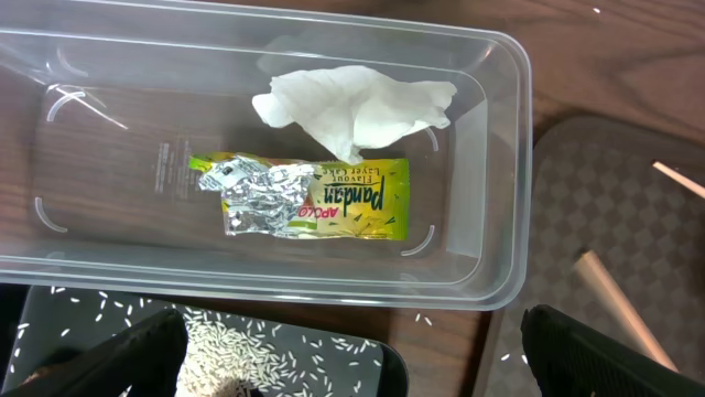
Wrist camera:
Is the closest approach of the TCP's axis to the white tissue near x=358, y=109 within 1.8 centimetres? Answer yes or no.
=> no
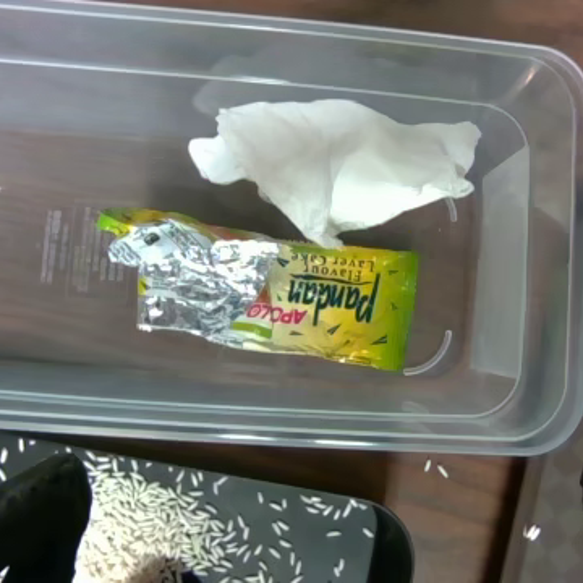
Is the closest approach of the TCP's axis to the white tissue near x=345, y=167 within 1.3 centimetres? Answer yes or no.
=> no
